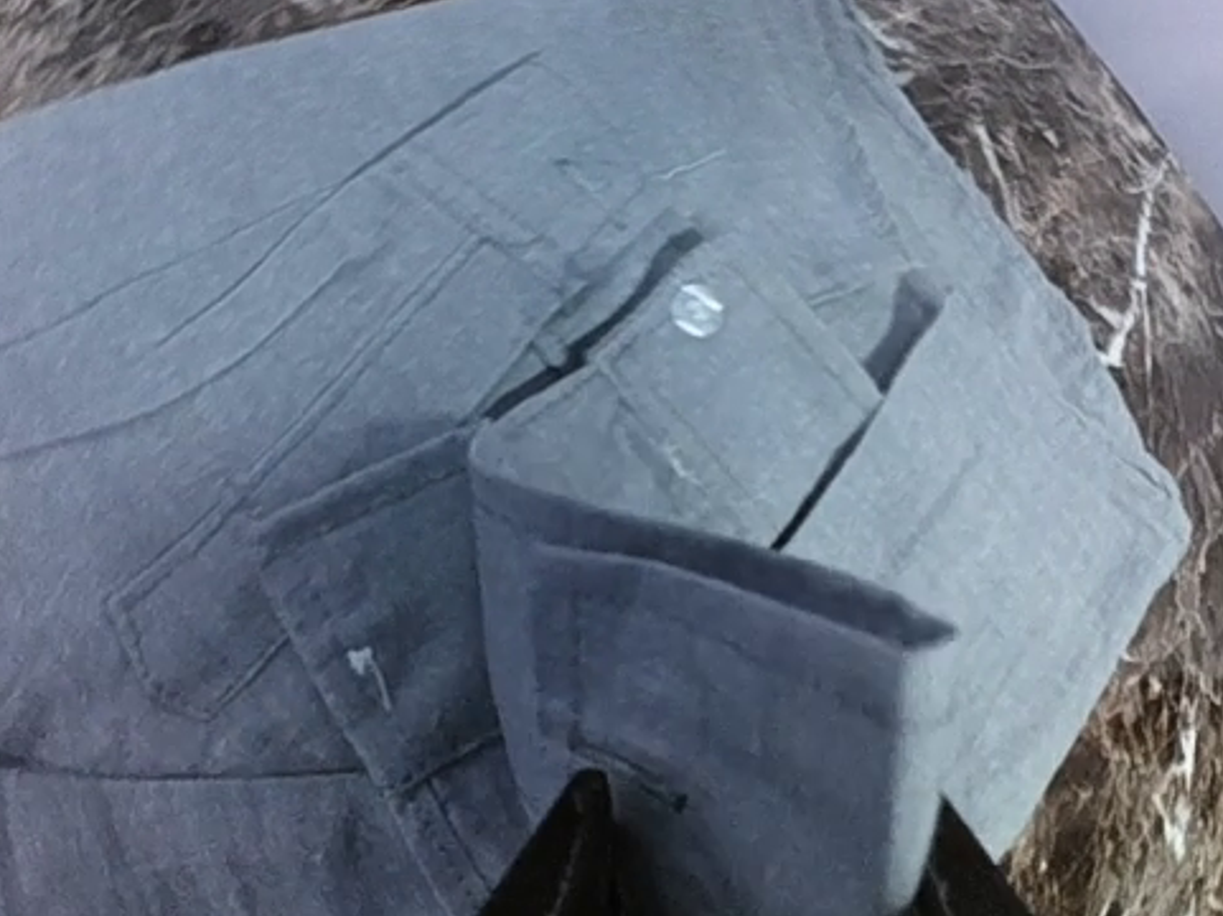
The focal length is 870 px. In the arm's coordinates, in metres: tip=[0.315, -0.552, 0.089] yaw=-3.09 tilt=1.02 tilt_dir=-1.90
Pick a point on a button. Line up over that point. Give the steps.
Button: pixel (695, 309)
Where the gripper would land: (748, 802)
Gap right in the picture ~ 0.019 m, ignoring height (the point only appears left of the landing spot because of the viewpoint)
Gap up in the picture ~ 0.097 m
Picture right, in the arm's axes = (cos(yaw), sin(yaw)) = (cos(-3.09), sin(-3.09)) = (-0.999, -0.052)
Picture up, in the arm's axes = (-sin(yaw), cos(yaw)) = (0.052, -0.999)
Move = gap right * picture right + gap up * picture up = 0.019 * (-0.999, -0.052) + 0.097 * (0.052, -0.999) = (-0.014, -0.098) m
Target = tip + move = (0.315, -0.552) + (-0.014, -0.098) = (0.301, -0.650) m
Length of the move = sqrt((-0.014)**2 + (-0.098)**2) = 0.099 m
Lined up to begin with (within 0.02 m)? 0.099 >= 0.02, so no
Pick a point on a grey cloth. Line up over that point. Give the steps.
Grey cloth: pixel (476, 398)
Where the gripper would land: (748, 802)
Gap right in the picture ~ -0.025 m
Gap up in the picture ~ 0.068 m
Picture right, in the arm's axes = (cos(yaw), sin(yaw)) = (cos(-3.09), sin(-3.09)) = (-0.999, -0.052)
Picture up, in the arm's axes = (-sin(yaw), cos(yaw)) = (0.052, -0.999)
Move = gap right * picture right + gap up * picture up = -0.025 * (-0.999, -0.052) + 0.068 * (0.052, -0.999) = (0.029, -0.067) m
Target = tip + move = (0.315, -0.552) + (0.029, -0.067) = (0.344, -0.619) m
Length of the move = sqrt(0.029**2 + (-0.067)**2) = 0.073 m
Lined up to begin with (within 0.02 m)? 0.073 >= 0.02, so no
